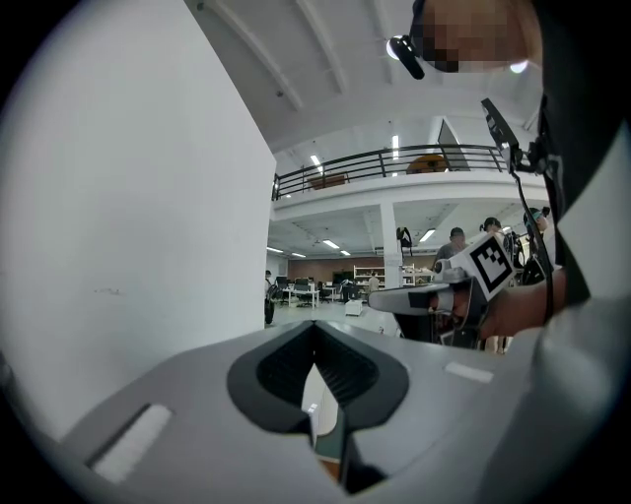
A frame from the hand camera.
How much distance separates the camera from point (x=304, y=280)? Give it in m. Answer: 5.528 metres
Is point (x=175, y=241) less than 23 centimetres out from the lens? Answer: no
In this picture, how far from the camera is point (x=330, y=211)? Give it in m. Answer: 2.726 metres
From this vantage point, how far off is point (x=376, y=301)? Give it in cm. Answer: 17.7 centimetres
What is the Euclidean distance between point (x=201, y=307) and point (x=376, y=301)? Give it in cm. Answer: 70.9 centimetres
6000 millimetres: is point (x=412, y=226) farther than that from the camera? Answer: no
